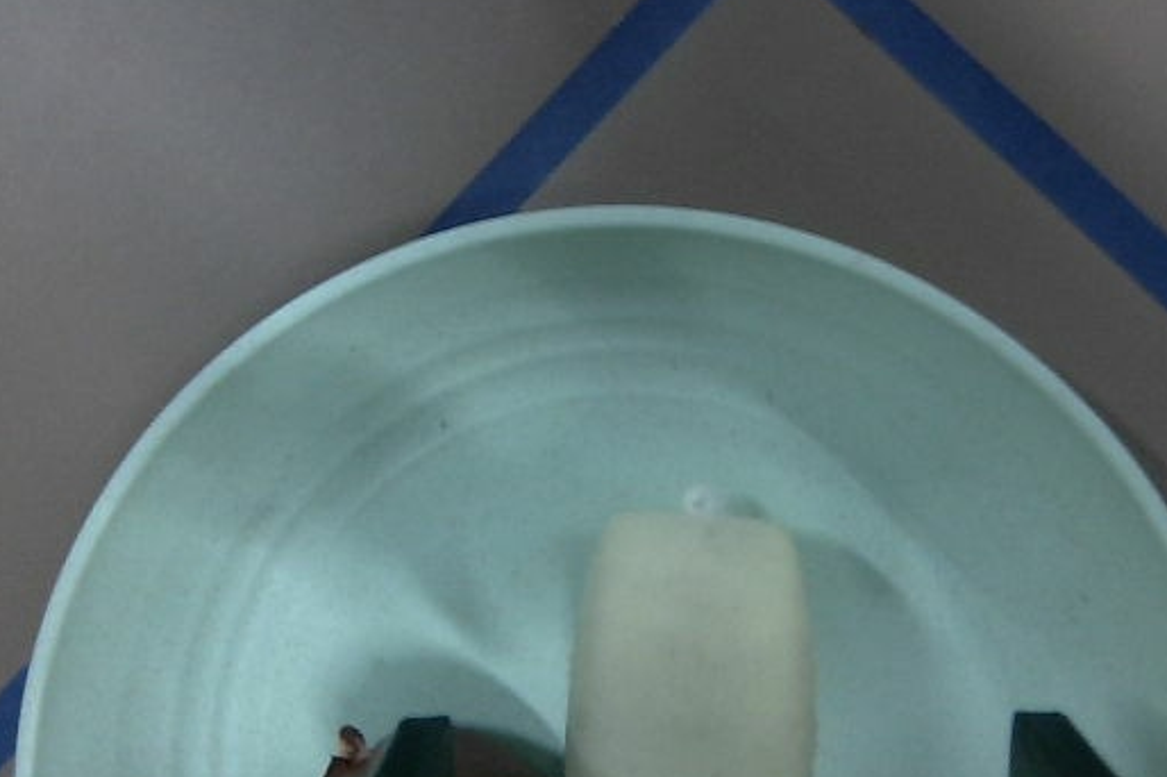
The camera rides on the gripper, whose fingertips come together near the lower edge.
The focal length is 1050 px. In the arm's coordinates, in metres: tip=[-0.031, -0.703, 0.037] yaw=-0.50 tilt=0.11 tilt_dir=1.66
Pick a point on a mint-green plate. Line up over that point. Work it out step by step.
Mint-green plate: at (348, 535)
Where the gripper would land: (725, 751)
Offset right in the image ~ -0.067 m
Offset up in the image ~ 0.028 m
Image right, in the arm's axes = (cos(yaw), sin(yaw)) = (cos(-0.50), sin(-0.50)) = (0.878, -0.479)
Image up, in the arm's axes = (-sin(yaw), cos(yaw)) = (0.479, 0.878)
Move = offset right * image right + offset up * image up = -0.067 * (0.878, -0.479) + 0.028 * (0.479, 0.878) = (-0.045, 0.057) m
Target = tip + move = (-0.031, -0.703) + (-0.045, 0.057) = (-0.076, -0.646) m
Length of the move = sqrt((-0.045)**2 + 0.057**2) = 0.073 m
Already lined up (within 0.02 m)? 0.073 >= 0.02, so no
